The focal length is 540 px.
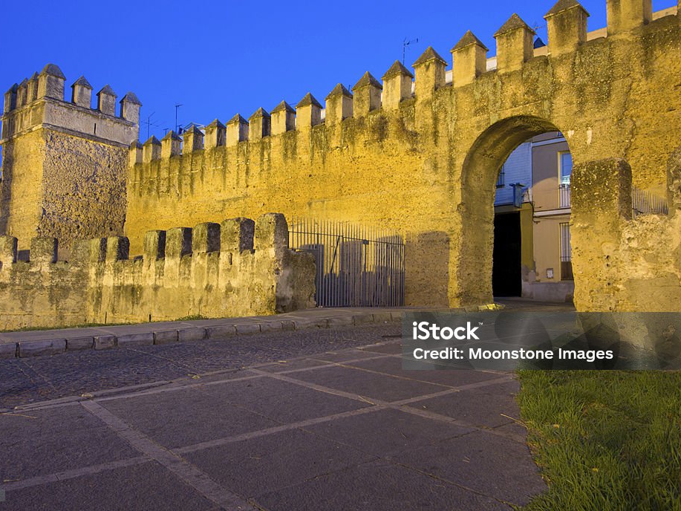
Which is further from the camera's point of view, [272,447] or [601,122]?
[601,122]

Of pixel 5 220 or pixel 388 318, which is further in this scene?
pixel 5 220

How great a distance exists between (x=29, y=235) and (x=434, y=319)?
15.1 metres

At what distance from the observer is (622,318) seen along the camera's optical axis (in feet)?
16.3

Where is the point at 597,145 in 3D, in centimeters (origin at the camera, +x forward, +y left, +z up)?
(1027, -485, 208)

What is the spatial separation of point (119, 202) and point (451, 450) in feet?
66.1

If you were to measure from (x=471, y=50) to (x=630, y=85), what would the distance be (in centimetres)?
352

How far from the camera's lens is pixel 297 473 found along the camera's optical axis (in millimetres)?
2235

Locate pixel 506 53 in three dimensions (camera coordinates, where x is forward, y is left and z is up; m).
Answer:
(11.48, -3.52, 4.27)

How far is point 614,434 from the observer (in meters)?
2.48

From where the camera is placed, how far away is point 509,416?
3.15 m

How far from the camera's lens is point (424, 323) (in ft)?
28.4

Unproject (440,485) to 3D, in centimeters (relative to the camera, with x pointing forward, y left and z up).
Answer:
(213, -39, -90)

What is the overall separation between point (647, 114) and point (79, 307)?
45.7 feet

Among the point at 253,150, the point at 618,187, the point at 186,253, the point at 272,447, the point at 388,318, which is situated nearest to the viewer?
the point at 272,447

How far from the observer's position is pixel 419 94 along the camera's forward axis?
42.6 ft

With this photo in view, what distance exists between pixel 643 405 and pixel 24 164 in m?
20.5

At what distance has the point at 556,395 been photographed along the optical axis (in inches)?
129

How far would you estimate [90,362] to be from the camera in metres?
5.03

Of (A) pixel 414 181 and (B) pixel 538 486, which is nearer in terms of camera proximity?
(B) pixel 538 486

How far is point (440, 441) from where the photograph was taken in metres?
2.66

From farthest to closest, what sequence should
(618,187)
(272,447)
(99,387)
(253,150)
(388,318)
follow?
1. (253,150)
2. (388,318)
3. (618,187)
4. (99,387)
5. (272,447)

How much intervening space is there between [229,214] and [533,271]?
10.7 meters
